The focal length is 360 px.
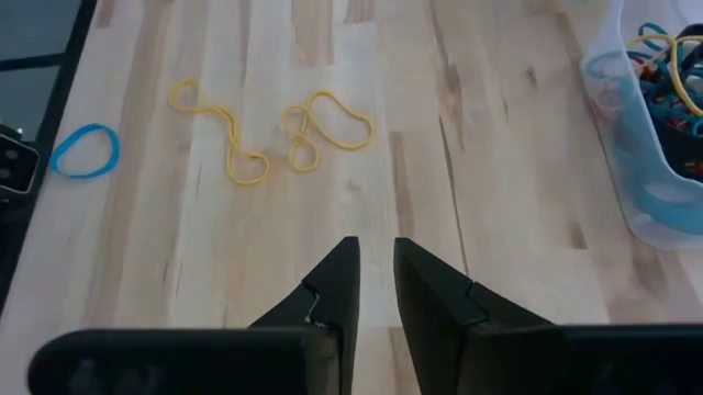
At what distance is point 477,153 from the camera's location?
287 millimetres

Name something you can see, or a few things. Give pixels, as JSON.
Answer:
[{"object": "blue band", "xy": [85, 150]}, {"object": "yellow bands", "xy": [296, 135]}]

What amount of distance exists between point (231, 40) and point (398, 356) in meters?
0.332

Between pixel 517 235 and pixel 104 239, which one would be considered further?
pixel 104 239

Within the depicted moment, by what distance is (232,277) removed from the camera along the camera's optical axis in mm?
271

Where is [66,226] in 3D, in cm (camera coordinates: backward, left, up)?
(-30.3, 24.2, -2.7)

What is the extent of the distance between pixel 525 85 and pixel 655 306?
19.0cm

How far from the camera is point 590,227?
0.838 feet

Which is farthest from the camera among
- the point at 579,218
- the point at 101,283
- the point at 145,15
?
the point at 145,15

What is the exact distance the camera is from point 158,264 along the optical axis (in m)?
0.281

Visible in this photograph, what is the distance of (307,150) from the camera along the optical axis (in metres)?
0.305

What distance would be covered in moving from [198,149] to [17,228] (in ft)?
0.553

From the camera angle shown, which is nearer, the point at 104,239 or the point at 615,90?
the point at 615,90

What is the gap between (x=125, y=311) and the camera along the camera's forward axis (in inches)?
10.64

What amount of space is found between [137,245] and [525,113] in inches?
13.26

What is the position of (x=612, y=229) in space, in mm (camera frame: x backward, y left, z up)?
(-253, -188, -25)

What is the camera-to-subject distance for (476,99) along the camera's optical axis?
0.306 metres

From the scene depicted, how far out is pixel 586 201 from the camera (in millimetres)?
263
